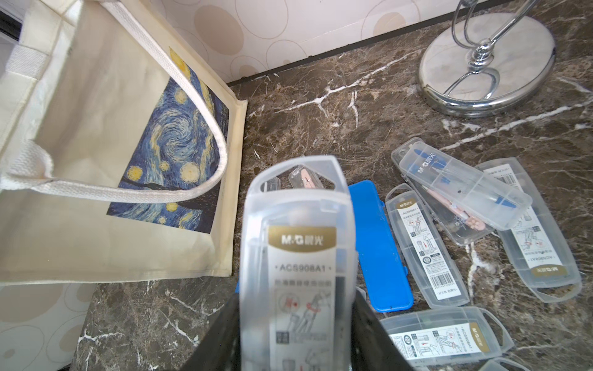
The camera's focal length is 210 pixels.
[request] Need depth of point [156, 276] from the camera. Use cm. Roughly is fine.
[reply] 27 centimeters.
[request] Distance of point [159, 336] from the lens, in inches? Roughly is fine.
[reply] 16 inches.
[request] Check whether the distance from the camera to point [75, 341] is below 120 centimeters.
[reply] Yes.
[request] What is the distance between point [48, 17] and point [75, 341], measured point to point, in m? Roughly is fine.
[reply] 0.71 meters.
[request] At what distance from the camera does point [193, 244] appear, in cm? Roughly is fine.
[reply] 31 centimeters.
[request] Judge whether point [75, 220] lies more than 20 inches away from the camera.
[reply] No.
